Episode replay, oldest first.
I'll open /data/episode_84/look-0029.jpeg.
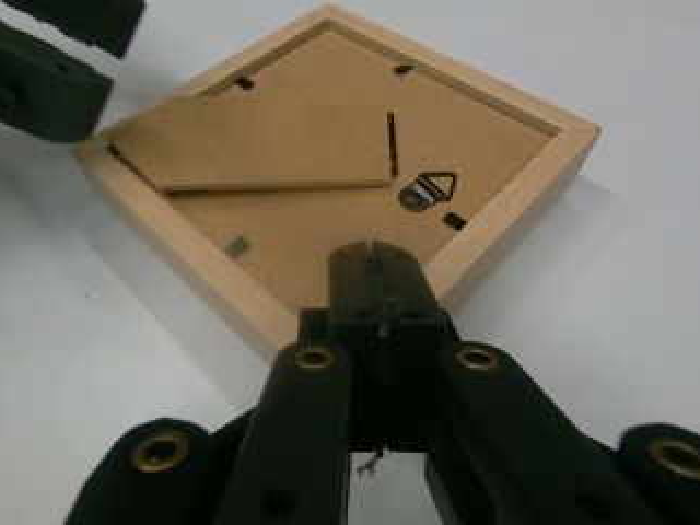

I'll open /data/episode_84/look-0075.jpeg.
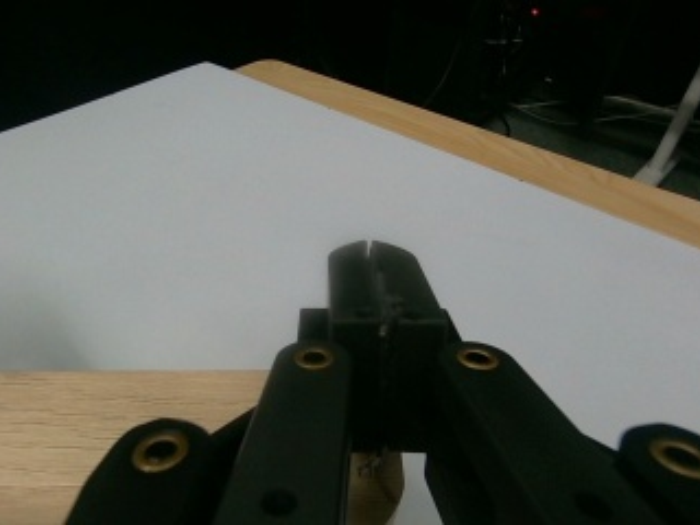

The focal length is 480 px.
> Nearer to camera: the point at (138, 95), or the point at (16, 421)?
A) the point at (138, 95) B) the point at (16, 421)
B)
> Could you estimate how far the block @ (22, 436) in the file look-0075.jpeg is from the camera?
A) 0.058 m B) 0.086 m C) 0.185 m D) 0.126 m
B)
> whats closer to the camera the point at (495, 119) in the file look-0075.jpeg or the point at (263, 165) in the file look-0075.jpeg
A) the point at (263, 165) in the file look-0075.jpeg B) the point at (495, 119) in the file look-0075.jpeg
A)
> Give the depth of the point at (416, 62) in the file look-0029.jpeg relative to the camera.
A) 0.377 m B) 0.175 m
B)
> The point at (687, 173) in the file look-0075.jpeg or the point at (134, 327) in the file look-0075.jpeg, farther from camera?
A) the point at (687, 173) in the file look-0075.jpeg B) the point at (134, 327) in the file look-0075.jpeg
A)
